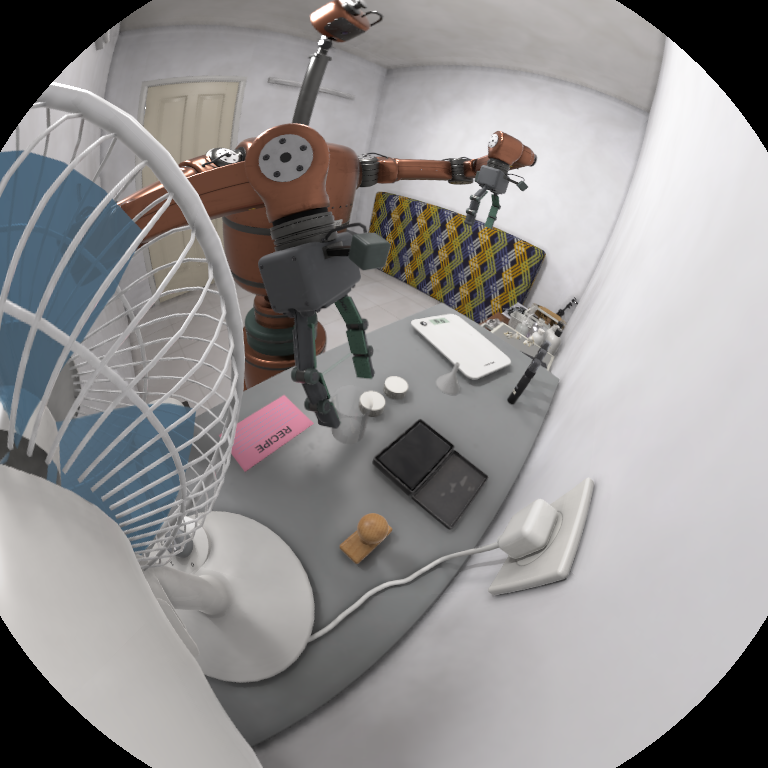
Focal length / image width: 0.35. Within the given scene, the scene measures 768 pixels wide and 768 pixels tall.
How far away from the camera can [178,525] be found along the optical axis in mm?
90

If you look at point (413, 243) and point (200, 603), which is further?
point (413, 243)

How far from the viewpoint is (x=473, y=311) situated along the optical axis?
241.8 cm

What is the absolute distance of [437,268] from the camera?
2.466 m

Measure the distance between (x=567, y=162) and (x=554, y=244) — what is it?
0.758m

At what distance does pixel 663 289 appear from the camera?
0.168 m

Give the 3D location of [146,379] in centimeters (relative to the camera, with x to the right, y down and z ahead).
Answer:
(-13.8, -0.3, 11.4)

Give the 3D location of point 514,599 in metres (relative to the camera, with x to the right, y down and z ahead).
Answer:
(0.088, 0.145, 0.126)

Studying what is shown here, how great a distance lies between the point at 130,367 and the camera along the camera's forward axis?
117.5cm

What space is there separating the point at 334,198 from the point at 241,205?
1.529 ft

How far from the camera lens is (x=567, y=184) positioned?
1385mm

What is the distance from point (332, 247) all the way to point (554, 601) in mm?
303

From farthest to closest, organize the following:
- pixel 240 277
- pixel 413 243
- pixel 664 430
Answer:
1. pixel 413 243
2. pixel 240 277
3. pixel 664 430

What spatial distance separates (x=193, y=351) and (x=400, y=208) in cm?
233.0

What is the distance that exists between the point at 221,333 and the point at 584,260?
2.876 meters

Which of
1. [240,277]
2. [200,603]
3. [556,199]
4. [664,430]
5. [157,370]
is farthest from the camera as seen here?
[556,199]

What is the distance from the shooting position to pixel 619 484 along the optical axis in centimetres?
11.5

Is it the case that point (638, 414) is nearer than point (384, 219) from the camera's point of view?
Yes

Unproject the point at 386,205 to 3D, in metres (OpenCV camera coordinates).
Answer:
(0.027, -1.918, 2.470)

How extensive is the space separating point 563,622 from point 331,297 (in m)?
0.290

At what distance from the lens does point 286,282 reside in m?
0.216

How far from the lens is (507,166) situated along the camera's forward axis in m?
0.521

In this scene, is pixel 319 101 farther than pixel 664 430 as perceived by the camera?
Yes
